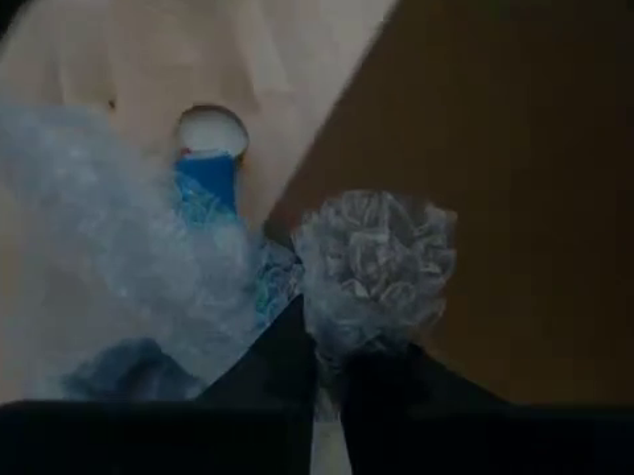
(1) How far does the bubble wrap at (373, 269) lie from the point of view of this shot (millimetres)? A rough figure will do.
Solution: 78 millimetres
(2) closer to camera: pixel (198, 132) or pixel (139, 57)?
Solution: pixel (198, 132)
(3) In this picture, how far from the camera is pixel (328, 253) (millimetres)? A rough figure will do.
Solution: 82 millimetres
